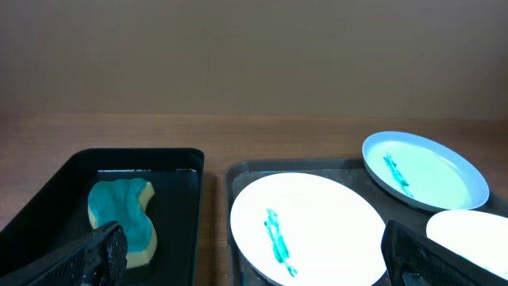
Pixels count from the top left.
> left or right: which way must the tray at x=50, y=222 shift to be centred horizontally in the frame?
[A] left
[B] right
B
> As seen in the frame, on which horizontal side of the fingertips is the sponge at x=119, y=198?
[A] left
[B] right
A
